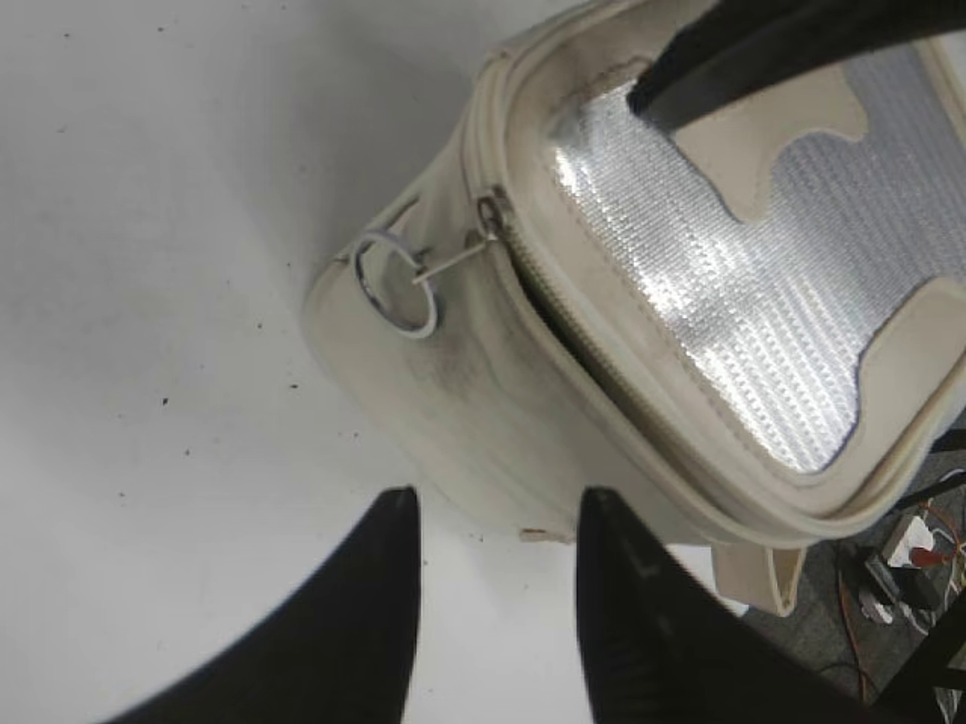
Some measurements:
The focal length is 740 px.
Depth-wise, along the approach, the zipper at (581,340) lies in front of the fingers by 5 centimetres.
Taken left-right from the claw, the zipper at (581,340) is located 2 centimetres to the right.
